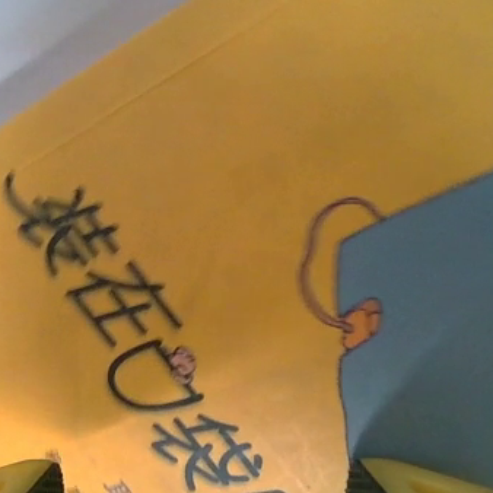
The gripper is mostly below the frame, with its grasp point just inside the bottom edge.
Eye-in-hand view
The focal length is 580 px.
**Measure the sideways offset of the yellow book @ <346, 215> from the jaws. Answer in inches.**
right 0.8 inches

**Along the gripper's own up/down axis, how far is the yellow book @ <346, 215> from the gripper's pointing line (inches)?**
up 1.7 inches

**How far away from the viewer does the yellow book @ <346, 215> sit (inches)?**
about 3.3 inches

